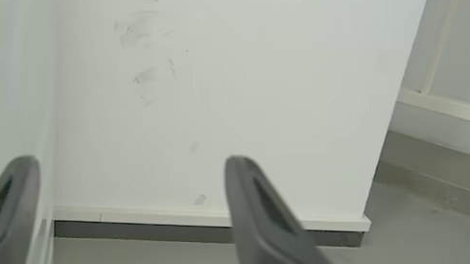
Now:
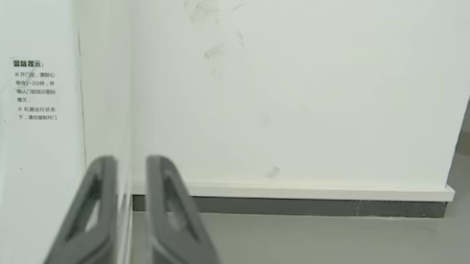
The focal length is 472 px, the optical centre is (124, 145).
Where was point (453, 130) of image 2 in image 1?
[371, 160]
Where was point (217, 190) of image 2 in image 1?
[144, 217]
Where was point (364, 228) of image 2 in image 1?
hidden
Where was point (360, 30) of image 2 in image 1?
[287, 62]
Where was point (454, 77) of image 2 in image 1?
[373, 112]
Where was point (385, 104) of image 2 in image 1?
[309, 135]
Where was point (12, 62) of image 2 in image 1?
out of view
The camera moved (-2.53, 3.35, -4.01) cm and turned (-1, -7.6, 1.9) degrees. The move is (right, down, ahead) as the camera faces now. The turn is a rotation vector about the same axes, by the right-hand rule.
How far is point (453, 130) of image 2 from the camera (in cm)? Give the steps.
Same point in image 1: (371, 160)
Lens distortion: too large to triangulate
Estimated depth ≈ 96.7 cm
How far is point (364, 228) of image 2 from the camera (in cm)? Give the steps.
Same point in image 1: hidden, so can't triangulate
Estimated depth ≈ 102.2 cm
